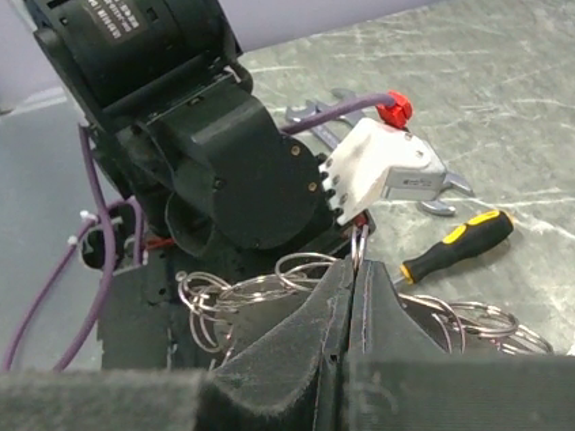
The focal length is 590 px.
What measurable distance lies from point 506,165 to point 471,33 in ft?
0.755

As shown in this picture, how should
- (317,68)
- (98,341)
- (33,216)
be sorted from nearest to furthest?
1. (98,341)
2. (33,216)
3. (317,68)

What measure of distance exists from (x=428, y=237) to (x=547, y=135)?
0.555ft

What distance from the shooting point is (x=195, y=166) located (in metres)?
0.287

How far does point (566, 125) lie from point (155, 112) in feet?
1.384

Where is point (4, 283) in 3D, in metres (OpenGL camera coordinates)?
(-0.260, -0.063, -0.600)

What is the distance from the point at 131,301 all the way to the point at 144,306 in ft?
0.050

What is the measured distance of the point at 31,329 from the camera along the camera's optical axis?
55.3 cm

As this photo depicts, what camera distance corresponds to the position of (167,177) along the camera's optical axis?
32.1 centimetres

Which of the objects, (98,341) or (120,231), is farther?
(120,231)

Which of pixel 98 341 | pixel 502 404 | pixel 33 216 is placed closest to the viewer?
pixel 502 404

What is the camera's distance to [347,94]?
0.658 m

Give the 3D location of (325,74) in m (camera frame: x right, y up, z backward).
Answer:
(0.047, 0.169, -0.702)

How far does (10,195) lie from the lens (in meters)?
0.687

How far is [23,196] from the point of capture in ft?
2.237

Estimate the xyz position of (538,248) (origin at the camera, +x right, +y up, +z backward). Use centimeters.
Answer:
(21.1, -2.8, -47.0)

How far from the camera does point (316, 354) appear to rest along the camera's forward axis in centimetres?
8.7

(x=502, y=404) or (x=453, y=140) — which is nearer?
(x=502, y=404)

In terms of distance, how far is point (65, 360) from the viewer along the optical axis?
51.0cm

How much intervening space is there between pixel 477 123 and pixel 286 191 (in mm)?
359

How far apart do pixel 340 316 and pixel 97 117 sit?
9.36 inches

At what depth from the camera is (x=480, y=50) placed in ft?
2.160

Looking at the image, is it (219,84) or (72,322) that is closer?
(219,84)
